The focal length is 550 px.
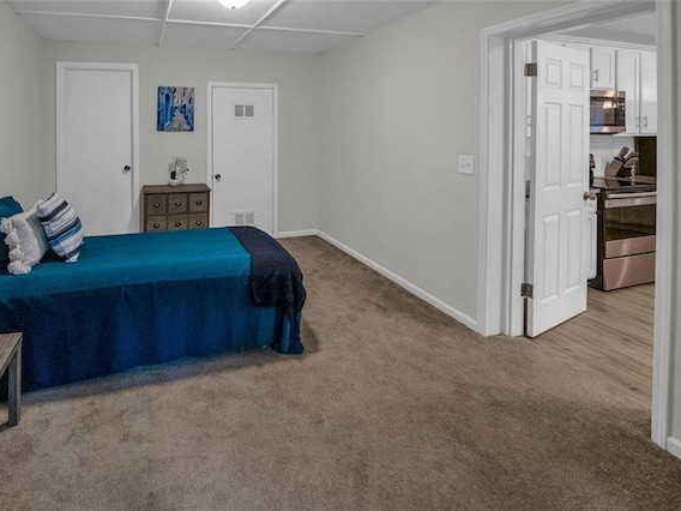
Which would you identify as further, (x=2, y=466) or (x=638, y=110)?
(x=638, y=110)

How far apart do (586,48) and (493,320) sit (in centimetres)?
280

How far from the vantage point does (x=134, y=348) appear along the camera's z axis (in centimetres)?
307

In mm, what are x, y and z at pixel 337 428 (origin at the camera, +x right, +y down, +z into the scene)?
(-14, 790, 2496)

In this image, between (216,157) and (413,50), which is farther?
(216,157)

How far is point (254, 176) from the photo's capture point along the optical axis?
260 inches

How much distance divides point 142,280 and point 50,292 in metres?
0.45

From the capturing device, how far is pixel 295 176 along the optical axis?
22.3ft

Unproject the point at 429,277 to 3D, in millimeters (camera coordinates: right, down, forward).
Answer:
(706, 175, 4324)

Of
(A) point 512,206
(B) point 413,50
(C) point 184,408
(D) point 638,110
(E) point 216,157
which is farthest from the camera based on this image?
(E) point 216,157

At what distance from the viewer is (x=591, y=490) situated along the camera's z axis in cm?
205

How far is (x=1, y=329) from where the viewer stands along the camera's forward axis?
8.77ft

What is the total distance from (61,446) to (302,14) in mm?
3608

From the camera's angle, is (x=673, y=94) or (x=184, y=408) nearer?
(x=673, y=94)

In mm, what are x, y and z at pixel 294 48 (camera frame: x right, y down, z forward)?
(-517, -2317, 6133)

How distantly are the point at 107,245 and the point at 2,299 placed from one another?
2.90ft

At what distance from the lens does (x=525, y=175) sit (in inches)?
142

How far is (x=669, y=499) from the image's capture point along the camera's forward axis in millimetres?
1993

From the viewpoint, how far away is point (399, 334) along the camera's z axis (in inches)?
146

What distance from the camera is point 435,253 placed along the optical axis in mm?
4211

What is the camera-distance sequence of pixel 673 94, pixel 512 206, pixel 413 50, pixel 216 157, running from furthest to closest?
pixel 216 157 > pixel 413 50 > pixel 512 206 > pixel 673 94

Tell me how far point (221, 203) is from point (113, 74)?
5.81 feet

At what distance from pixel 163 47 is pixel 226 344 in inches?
158
